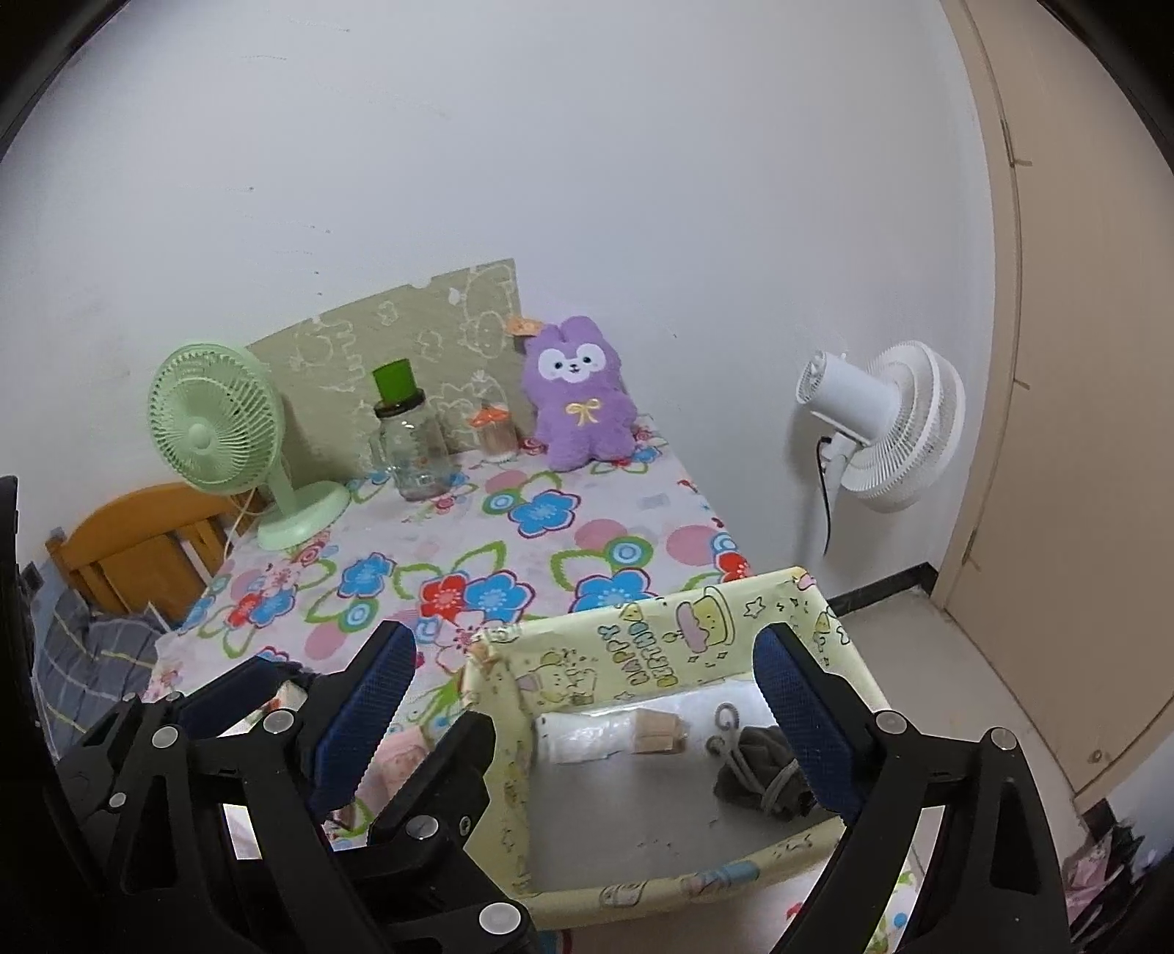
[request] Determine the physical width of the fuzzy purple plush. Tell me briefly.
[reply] Approximately 5in.
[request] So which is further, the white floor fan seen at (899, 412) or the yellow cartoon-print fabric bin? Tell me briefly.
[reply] The white floor fan, I'd say.
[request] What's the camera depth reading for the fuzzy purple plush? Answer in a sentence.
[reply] It's 22in away.
